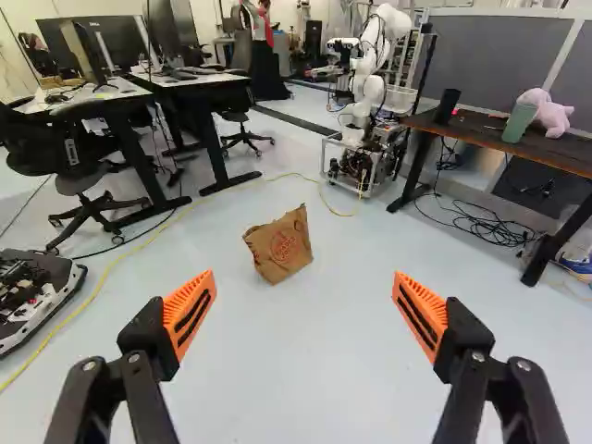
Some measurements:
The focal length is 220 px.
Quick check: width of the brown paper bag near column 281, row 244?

Side to side, the width of the brown paper bag near column 281, row 244 is about 33.0 cm.

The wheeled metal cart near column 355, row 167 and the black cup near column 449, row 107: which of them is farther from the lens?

Comparing the wheeled metal cart near column 355, row 167 with the black cup near column 449, row 107, the object at greater depth is the wheeled metal cart.

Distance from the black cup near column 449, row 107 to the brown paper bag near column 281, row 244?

As the crow flies, the brown paper bag near column 281, row 244 to the black cup near column 449, row 107 is 116.4 cm.

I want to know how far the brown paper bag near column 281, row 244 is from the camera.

Along the camera's viewing axis, the brown paper bag near column 281, row 244 is 115.6 cm out.

